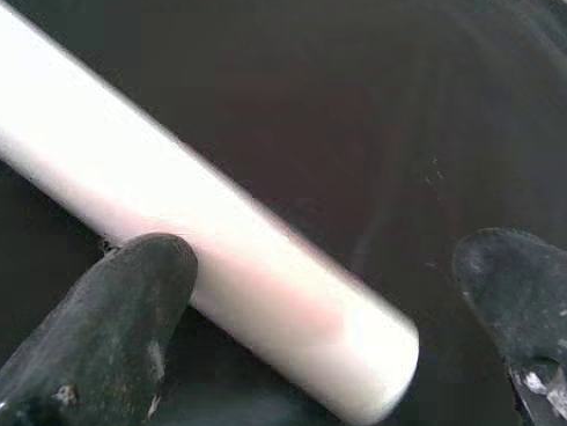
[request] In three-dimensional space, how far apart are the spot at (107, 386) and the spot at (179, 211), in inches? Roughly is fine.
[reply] They're about 2 in apart.
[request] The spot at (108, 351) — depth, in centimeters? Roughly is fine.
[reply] 6 cm, roughly.
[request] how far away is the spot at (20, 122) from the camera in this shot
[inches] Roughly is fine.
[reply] Estimated at 4 in.
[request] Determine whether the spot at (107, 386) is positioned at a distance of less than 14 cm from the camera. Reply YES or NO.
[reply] YES
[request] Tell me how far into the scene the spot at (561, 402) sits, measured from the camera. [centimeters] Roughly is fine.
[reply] Roughly 6 cm.
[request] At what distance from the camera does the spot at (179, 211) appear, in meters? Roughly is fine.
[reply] The camera is 0.10 m from the spot at (179, 211).
